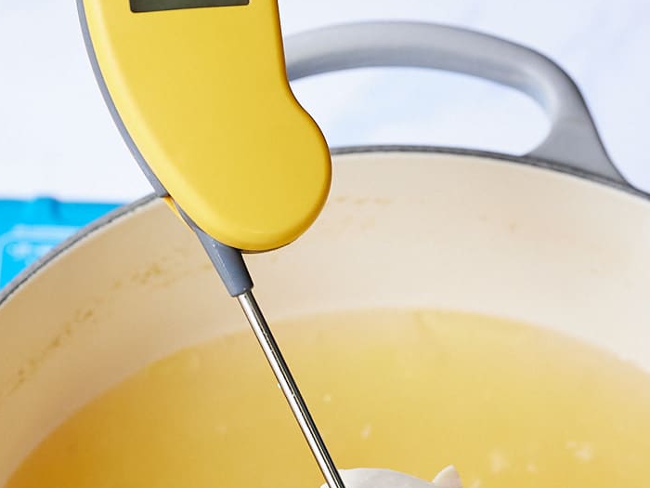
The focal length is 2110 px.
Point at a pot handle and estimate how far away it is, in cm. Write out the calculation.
Location: (470, 62)
Endpoints: (291, 35), (625, 181)
Size in pixels = √((625 - 291)² + (181 - 35)²) = 365 px
Real size ≈ 10.2 cm
Depth = focal length · real size / size in pixels = 2110 · 10.2 / 365 = 59.0 cm
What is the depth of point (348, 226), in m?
0.639
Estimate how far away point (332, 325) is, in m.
0.663
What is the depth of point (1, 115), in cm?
73.5
